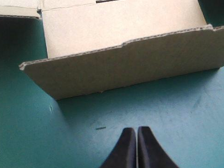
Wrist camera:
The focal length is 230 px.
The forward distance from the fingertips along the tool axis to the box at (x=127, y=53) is 2 inches.
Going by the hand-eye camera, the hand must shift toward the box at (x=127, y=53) up.
